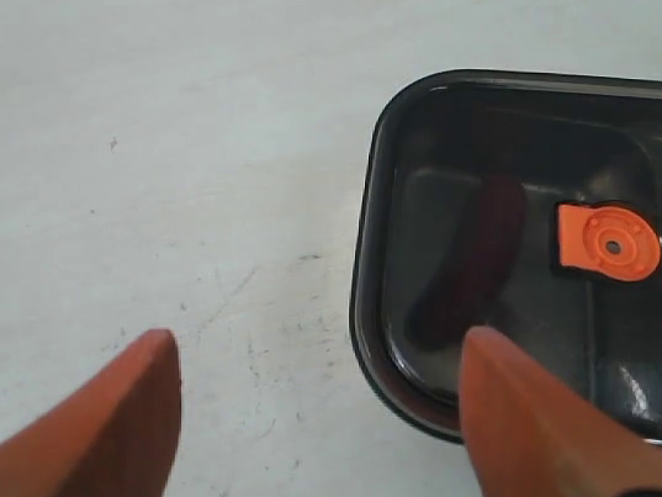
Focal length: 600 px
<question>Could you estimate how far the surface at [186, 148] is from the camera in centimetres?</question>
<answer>31.4cm</answer>
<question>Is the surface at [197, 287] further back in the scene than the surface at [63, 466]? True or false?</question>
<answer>true</answer>
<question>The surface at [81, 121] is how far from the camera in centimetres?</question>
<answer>31.4cm</answer>
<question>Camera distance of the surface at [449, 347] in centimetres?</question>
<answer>29.2cm</answer>
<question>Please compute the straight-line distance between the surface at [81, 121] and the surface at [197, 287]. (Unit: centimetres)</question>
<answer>11.1cm</answer>
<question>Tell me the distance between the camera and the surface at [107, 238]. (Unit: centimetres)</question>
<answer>29.3cm</answer>
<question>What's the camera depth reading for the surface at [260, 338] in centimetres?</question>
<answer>28.4cm</answer>
